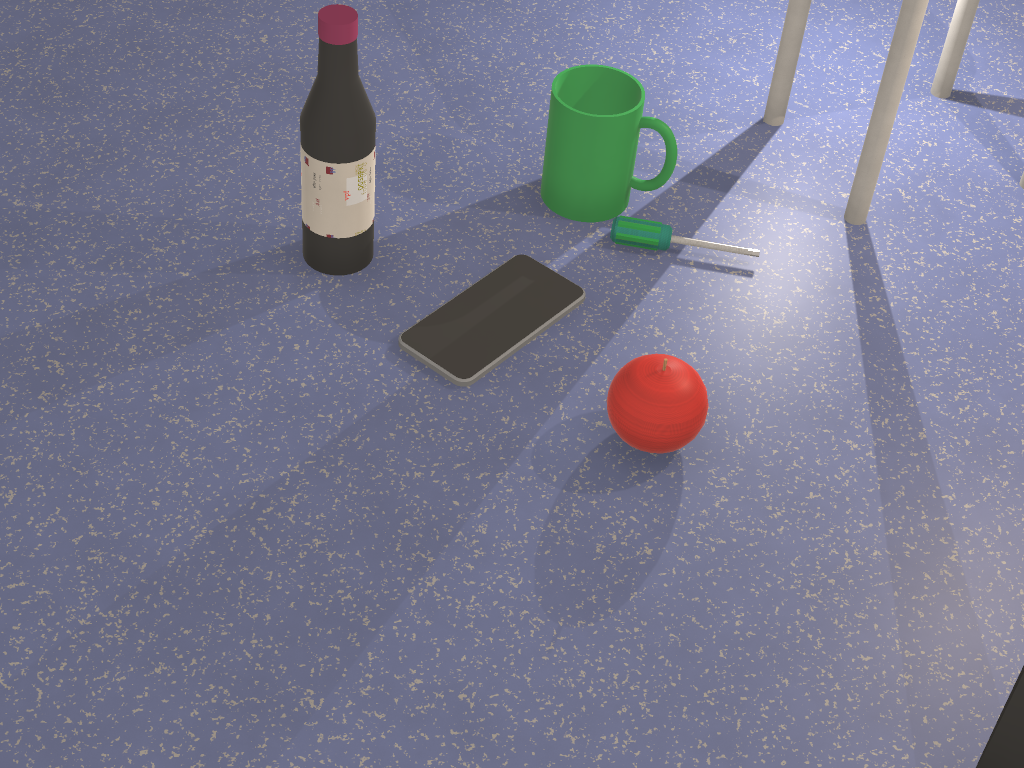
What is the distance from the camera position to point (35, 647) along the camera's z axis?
105.0 centimetres

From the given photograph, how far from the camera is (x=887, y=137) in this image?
138.5cm

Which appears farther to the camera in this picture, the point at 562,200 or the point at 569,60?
the point at 569,60

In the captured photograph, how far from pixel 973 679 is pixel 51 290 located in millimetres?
773

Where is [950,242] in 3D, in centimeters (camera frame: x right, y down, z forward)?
(39.5, -12.7, 144.0)

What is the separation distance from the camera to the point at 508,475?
119.3cm

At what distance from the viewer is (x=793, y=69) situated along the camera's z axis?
1512mm

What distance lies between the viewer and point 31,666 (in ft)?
3.408

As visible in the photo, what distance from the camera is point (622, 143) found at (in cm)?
137.2

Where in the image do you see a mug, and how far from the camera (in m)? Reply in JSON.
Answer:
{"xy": [597, 143], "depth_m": 1.363}

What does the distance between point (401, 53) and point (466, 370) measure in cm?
47.1

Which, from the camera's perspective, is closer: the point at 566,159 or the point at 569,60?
the point at 566,159

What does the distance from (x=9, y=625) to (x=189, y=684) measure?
131 millimetres

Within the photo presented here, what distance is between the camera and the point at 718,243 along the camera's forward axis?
1389mm

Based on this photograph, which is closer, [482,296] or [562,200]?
[482,296]

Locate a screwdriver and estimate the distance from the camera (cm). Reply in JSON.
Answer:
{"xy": [662, 237], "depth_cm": 138.4}

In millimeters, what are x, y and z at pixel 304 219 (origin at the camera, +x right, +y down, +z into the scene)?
(-172, -136, 1323)

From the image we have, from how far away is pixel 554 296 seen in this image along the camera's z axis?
1332 millimetres

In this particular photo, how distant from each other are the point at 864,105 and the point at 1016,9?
291 millimetres
